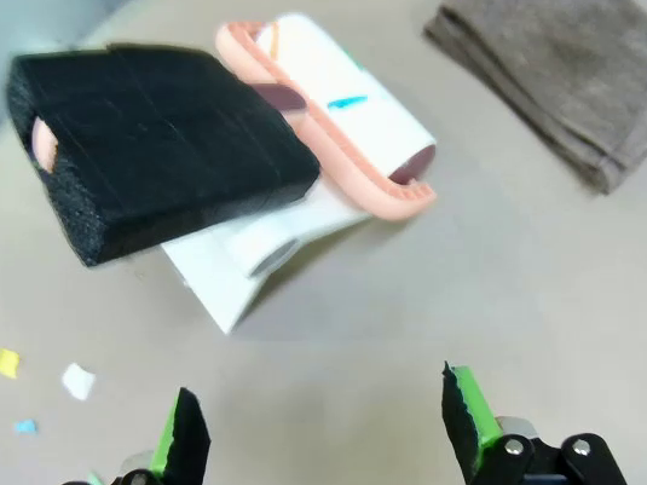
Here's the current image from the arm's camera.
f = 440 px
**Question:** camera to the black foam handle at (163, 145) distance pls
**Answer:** 11 centimetres.

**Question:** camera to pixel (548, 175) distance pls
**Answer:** 24 centimetres.

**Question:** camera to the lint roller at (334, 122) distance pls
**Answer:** 18 centimetres.

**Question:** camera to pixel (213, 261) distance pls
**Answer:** 21 centimetres.

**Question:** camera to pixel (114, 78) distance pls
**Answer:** 12 centimetres.

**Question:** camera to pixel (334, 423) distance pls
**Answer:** 23 centimetres.

